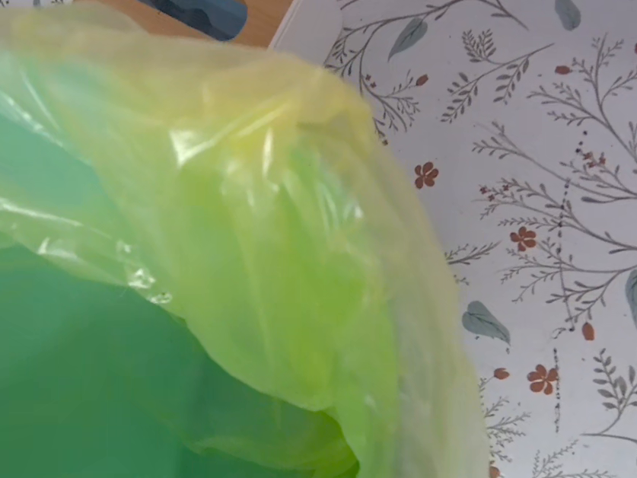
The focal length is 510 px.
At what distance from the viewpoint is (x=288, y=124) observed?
7.9cm

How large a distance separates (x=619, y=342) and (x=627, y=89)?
144mm

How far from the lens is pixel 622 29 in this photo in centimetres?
33.2

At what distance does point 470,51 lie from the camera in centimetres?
36.0

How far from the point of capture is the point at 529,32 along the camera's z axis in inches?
13.80

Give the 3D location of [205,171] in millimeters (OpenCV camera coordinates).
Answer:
(-19, -10, 88)

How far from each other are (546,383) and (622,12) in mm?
220

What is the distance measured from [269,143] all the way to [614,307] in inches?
11.26

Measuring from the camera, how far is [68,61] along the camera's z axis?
0.096 m

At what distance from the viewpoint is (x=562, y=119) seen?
13.00 inches

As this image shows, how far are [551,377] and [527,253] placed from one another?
2.84 inches

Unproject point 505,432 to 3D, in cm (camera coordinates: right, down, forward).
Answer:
(11.4, 11.1, 29.7)

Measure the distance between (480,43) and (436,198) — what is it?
0.102m

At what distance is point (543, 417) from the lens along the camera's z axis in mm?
292

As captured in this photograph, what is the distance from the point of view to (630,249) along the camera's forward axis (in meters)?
0.300

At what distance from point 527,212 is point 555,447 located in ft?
0.440

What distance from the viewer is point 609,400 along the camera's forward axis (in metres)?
0.284

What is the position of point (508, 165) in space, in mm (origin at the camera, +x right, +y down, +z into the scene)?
(122, -41, 334)
